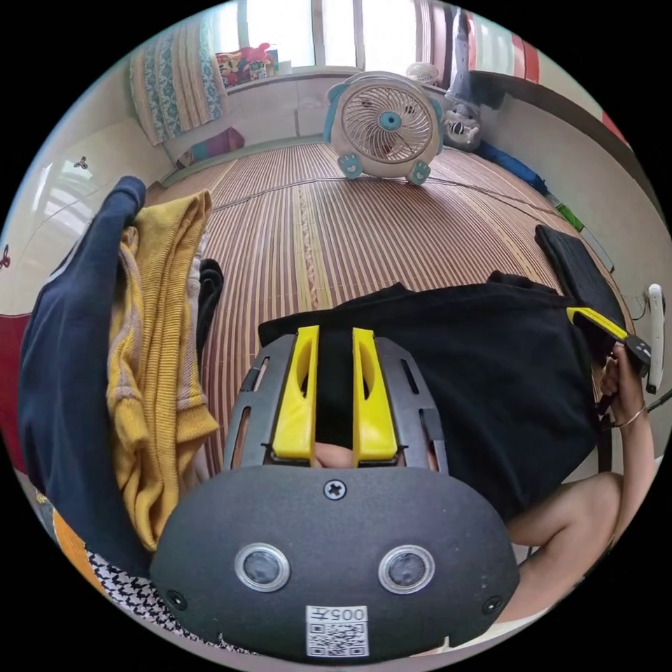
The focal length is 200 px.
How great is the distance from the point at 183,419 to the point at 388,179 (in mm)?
725

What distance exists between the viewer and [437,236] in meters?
0.347

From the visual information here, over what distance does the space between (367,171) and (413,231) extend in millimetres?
285

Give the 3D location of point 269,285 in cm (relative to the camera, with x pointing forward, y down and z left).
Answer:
(28.9, -8.8, 10.9)

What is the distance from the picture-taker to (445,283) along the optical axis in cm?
29.1

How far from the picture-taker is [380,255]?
0.317m

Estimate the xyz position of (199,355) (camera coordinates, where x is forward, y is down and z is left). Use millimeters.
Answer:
(240, 19, 198)

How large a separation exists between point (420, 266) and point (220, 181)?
897mm

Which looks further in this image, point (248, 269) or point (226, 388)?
point (248, 269)

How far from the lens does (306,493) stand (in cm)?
4.6

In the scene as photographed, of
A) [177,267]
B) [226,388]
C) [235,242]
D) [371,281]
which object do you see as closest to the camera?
[177,267]

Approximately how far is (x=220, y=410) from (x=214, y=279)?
20.1 centimetres

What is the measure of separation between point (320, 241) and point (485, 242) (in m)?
0.373

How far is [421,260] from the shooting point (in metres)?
0.312

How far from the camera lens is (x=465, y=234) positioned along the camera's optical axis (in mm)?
355

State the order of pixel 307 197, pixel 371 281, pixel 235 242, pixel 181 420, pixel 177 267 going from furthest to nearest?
1. pixel 307 197
2. pixel 235 242
3. pixel 371 281
4. pixel 177 267
5. pixel 181 420

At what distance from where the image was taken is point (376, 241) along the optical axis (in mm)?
333

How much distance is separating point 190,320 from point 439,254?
395 mm

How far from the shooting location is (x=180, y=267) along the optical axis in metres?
0.150

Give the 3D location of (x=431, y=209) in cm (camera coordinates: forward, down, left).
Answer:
(39.8, -33.0, -23.1)

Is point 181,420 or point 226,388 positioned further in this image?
point 226,388

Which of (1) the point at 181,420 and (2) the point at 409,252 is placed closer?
(1) the point at 181,420

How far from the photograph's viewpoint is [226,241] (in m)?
0.361
